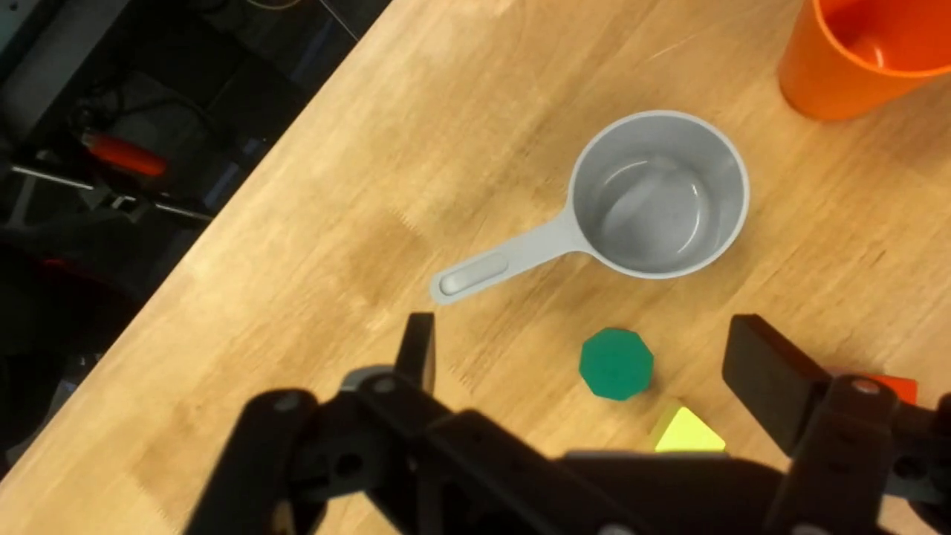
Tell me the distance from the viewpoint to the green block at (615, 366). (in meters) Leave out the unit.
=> 0.286
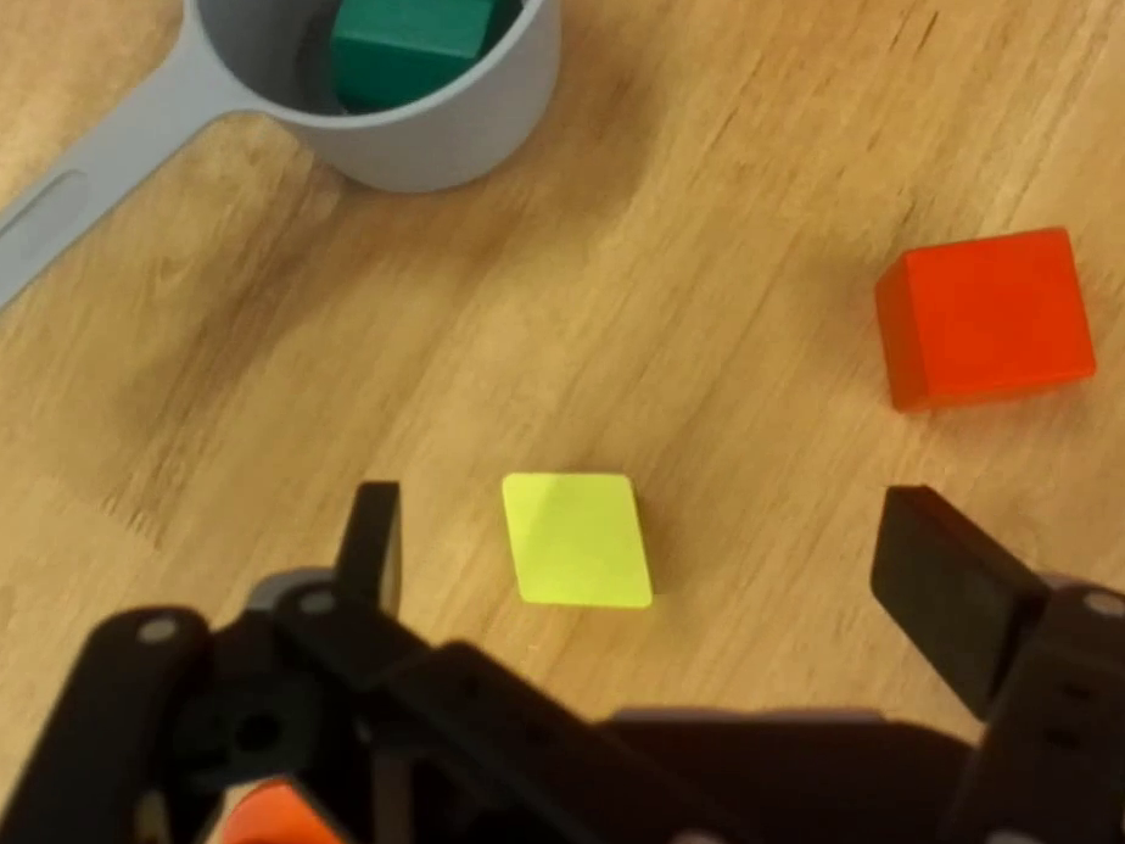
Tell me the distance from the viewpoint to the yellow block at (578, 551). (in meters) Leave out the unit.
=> 0.192
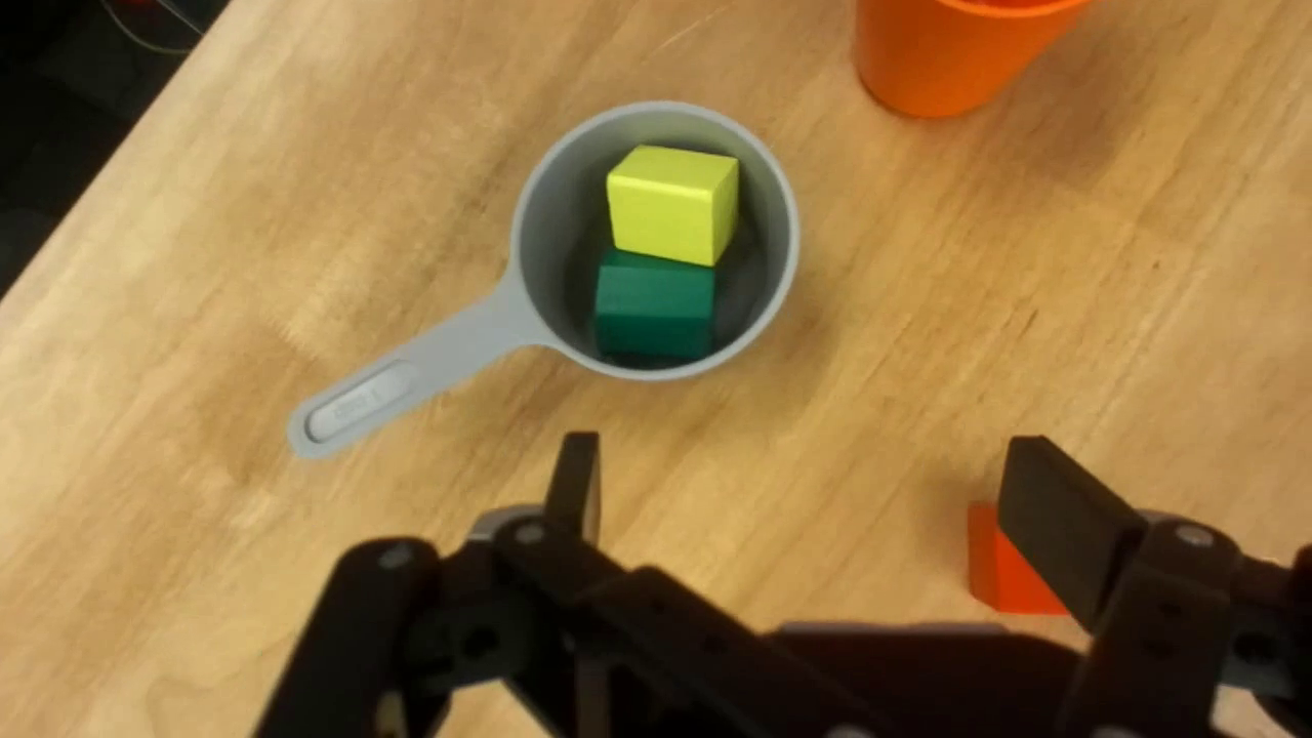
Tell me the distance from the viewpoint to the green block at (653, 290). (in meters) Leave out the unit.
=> 0.240
